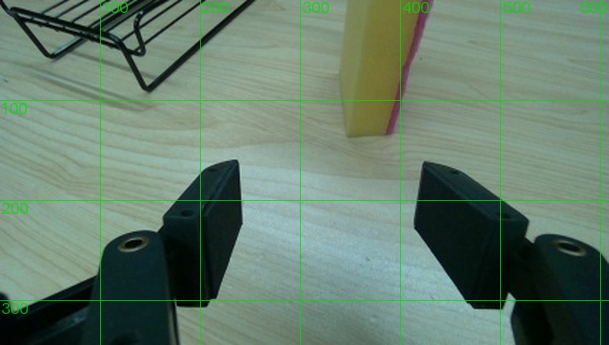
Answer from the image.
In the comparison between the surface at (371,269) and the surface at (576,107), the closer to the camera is the surface at (371,269).
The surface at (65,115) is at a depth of 226 millimeters.
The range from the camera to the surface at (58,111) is 229 millimeters.
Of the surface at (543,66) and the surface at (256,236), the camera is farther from the surface at (543,66).
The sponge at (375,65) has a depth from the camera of 160 millimeters.
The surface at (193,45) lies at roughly 268 millimeters from the camera.
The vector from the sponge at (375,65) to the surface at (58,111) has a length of 229 millimeters.
